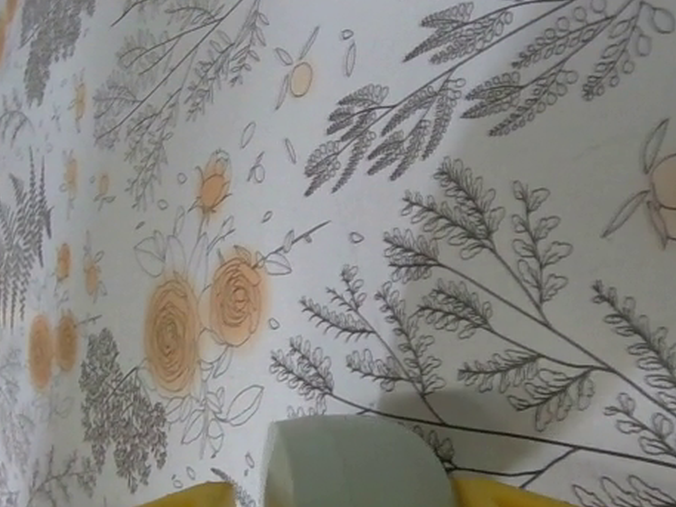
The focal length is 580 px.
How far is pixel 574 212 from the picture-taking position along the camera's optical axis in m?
0.099

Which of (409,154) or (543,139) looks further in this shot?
(409,154)

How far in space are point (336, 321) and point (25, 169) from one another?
280 mm

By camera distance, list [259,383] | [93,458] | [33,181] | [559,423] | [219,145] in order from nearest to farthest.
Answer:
[559,423], [259,383], [219,145], [93,458], [33,181]

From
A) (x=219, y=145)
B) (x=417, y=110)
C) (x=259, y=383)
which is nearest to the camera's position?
(x=417, y=110)

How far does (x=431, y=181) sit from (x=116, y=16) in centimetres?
19.5

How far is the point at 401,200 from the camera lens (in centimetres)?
12.7

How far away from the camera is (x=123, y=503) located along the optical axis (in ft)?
0.718

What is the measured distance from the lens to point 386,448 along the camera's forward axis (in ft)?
0.319

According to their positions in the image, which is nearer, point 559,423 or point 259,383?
point 559,423

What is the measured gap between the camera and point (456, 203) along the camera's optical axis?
11.6 centimetres

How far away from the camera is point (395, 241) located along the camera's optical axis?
12.8 centimetres

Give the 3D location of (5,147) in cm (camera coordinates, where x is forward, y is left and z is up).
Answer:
(38.1, 21.8, 7.0)

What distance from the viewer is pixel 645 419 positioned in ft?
0.286

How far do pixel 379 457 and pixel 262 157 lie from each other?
9.9cm

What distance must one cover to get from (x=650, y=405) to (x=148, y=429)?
17.3 centimetres

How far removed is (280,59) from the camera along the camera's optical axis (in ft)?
0.538

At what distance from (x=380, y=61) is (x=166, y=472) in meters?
0.151

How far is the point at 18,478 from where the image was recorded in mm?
322

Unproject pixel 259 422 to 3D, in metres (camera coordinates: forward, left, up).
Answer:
(0.158, 0.022, -0.047)

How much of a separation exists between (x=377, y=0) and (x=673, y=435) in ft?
0.357

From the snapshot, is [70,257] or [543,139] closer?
[543,139]

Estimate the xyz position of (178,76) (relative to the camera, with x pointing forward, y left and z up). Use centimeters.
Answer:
(20.8, 5.6, 6.2)
